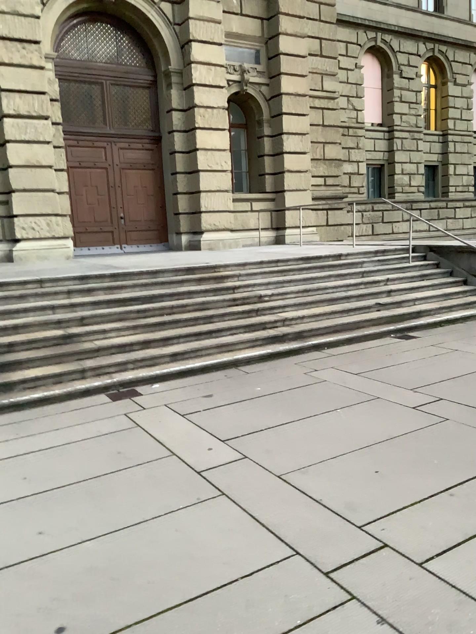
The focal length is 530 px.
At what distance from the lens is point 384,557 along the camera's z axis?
8.32 feet

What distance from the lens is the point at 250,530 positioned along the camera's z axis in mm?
2828

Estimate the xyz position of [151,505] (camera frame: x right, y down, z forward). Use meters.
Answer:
(-0.51, 1.17, 3.15)

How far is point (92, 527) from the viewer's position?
2.94 m

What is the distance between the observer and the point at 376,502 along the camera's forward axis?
3.05 m

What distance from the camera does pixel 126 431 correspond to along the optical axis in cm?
444

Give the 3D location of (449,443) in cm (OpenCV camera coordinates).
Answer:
(155, 97, 384)

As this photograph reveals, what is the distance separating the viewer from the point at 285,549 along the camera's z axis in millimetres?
2633

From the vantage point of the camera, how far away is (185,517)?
299 centimetres

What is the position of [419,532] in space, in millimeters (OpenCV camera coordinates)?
(943, 1154, 2727)

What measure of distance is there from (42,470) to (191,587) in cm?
178

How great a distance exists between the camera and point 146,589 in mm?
2402

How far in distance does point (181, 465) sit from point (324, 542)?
4.33 ft

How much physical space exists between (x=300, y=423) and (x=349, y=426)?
41 centimetres

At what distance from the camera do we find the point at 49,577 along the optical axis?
100 inches
